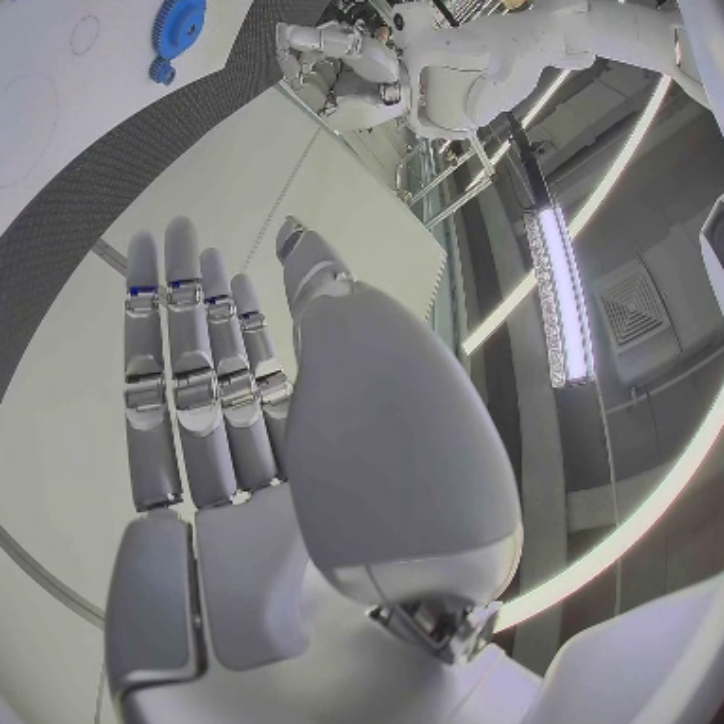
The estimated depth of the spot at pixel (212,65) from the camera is 19.7 cm.
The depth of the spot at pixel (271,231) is 104.5 cm.
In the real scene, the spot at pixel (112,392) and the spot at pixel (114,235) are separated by 52.3 cm, point to point.
